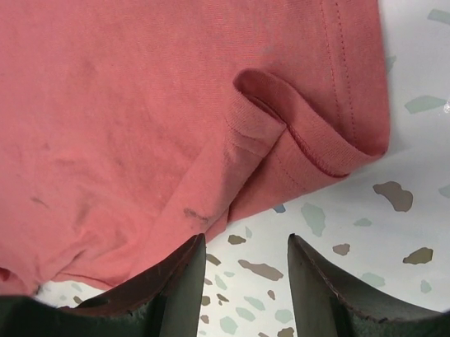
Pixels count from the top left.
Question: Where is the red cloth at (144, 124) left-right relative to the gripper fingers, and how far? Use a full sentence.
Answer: The side-to-side move that centers the gripper on the red cloth at (144, 124) is 61 mm to the left.

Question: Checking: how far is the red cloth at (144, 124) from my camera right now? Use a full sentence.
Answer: The depth of the red cloth at (144, 124) is 194 mm.

